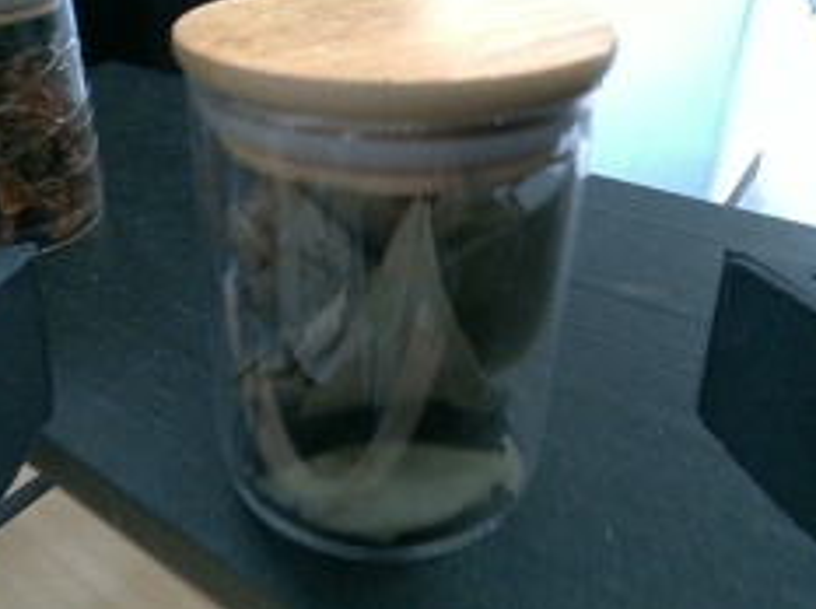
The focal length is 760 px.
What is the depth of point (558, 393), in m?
0.17
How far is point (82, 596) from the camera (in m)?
0.37
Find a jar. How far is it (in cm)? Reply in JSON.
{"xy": [393, 92], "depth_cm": 9.4}
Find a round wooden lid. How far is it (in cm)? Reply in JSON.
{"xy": [351, 50], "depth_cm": 10.4}
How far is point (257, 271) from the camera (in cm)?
11.7
